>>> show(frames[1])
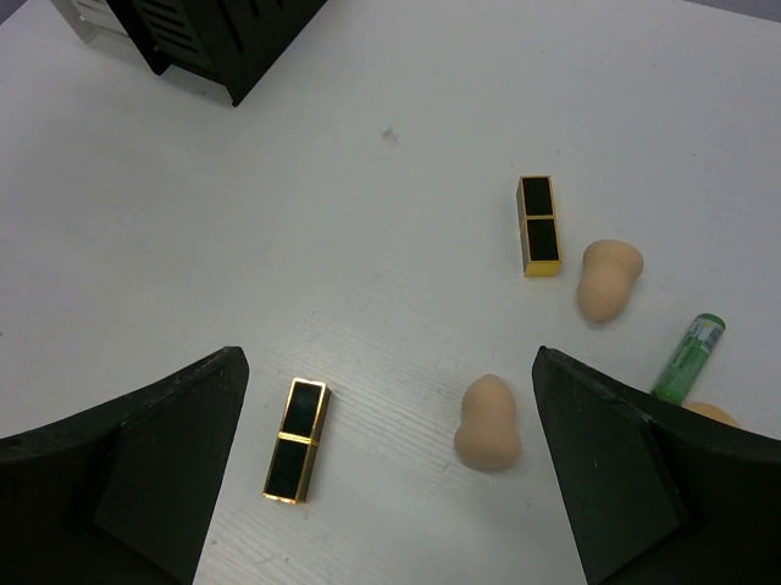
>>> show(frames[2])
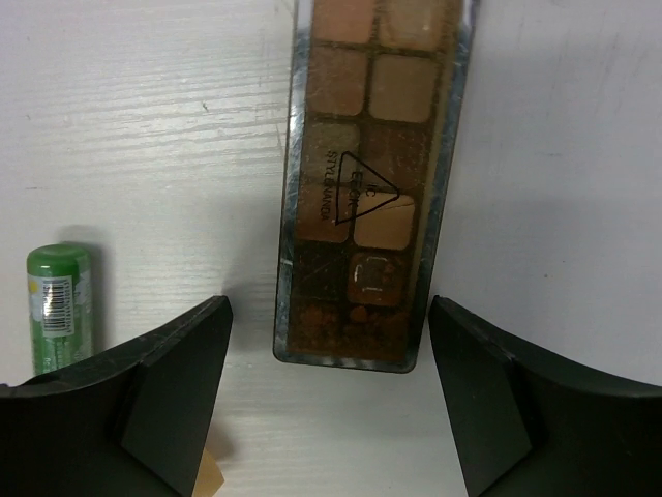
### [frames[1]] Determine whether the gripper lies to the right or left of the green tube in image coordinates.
left

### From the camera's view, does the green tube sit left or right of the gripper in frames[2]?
left

